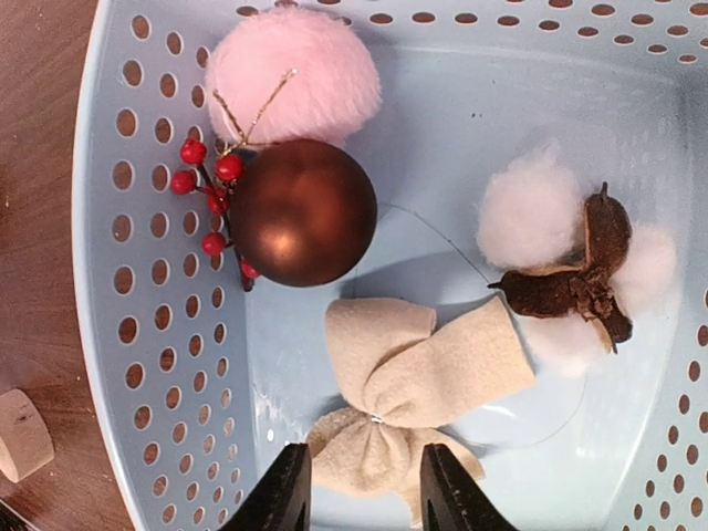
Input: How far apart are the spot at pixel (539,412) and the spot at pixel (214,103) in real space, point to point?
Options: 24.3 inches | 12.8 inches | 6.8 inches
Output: 6.8 inches
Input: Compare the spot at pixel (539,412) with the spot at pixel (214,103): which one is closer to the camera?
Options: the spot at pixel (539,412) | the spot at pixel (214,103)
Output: the spot at pixel (214,103)
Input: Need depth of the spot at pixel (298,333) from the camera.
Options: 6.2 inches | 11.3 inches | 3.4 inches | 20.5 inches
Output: 6.2 inches
